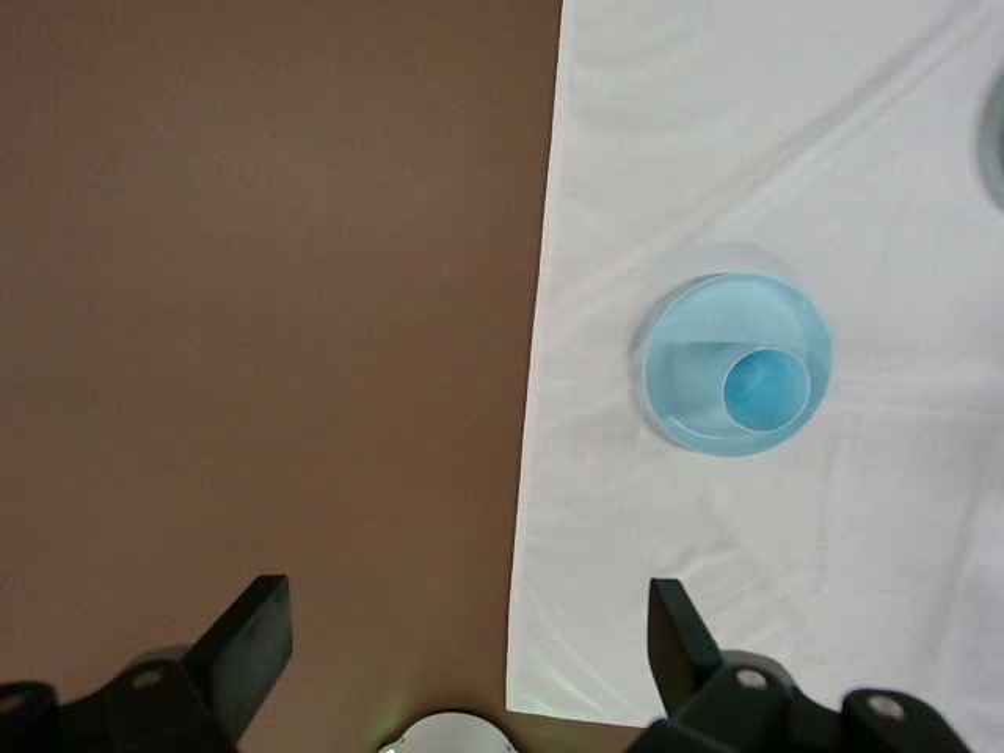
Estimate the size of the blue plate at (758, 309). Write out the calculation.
Actual size ≈ 18.5 cm
Edges: (643, 365), (830, 365)
Size in the image = 830 − 643 = 187 px
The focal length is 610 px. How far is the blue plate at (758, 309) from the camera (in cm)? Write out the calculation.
Distance = focal length × actual size / size in the image = 610 × 18.5 / 187 = 60.3 cm
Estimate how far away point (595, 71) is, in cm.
55.1
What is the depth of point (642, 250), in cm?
58.7
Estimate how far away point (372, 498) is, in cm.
65.1
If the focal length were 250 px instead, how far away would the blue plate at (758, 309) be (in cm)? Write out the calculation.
Distance = focal length × actual size / size in the image = 250 × 18.5 / 187 = 24.7 cm
